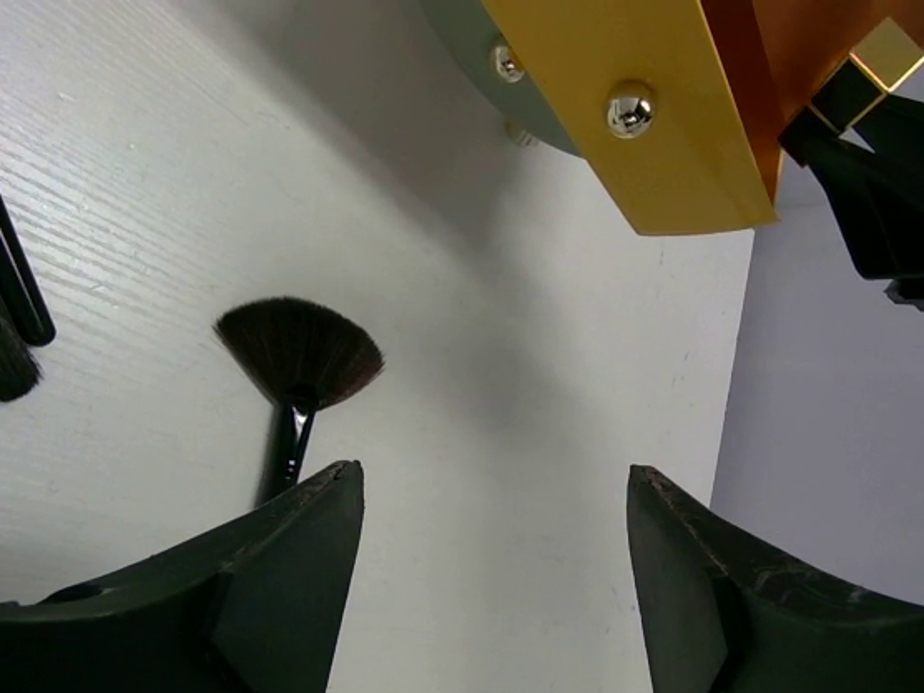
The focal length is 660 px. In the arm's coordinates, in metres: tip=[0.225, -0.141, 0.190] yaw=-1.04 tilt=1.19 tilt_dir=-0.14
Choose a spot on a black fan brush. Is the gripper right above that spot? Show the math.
Black fan brush: at (301, 354)
Going straight down, the gripper lands at: (111, 430)
Error right in the picture ≈ 0.077 m
Error up in the picture ≈ 0.029 m
Picture right, in the arm's axes = (cos(yaw), sin(yaw)) = (cos(-1.04), sin(-1.04)) = (0.506, -0.862)
Picture up, in the arm's axes = (-sin(yaw), cos(yaw)) = (0.862, 0.506)
Move = error right × picture right + error up × picture up = 0.077 × (0.506, -0.862) + 0.029 × (0.862, 0.506) = (0.064, -0.052) m
Target = tip + move = (0.225, -0.141) + (0.064, -0.052) = (0.289, -0.193) m
Length of the move = √(0.064² + (-0.052)²) = 0.082 m
Lined up (within 0.02 m)? 0.082 ≥ 0.02, so no
